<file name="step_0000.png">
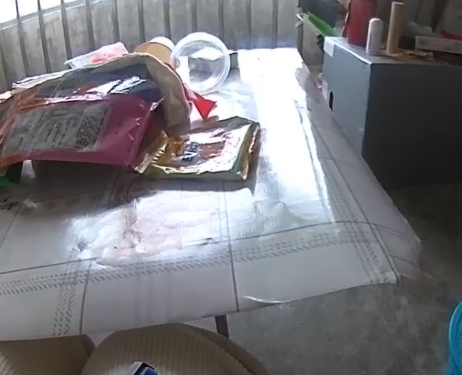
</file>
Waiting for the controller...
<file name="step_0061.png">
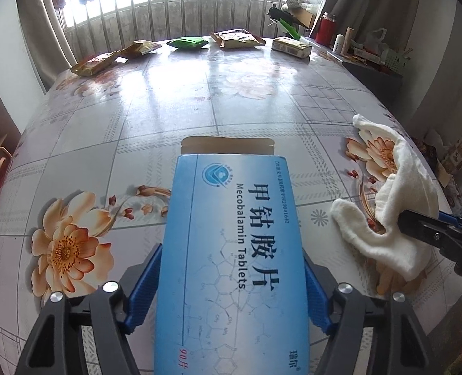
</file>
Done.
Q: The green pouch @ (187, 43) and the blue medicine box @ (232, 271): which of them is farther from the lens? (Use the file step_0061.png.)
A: green pouch
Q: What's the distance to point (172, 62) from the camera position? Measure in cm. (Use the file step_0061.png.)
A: 29.5
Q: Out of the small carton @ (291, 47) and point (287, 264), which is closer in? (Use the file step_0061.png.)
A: point (287, 264)
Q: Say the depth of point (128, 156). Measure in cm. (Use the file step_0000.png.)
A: 34.6
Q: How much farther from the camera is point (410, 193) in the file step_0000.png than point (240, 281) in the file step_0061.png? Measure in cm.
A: 102.3
